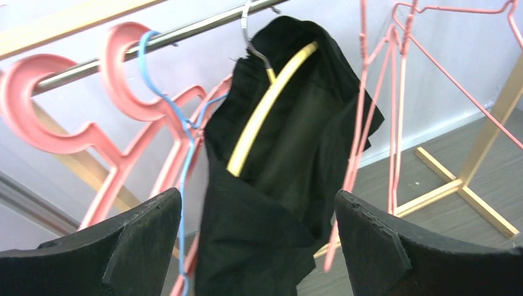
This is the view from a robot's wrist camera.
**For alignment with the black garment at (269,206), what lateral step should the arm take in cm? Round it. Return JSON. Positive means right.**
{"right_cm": 1}

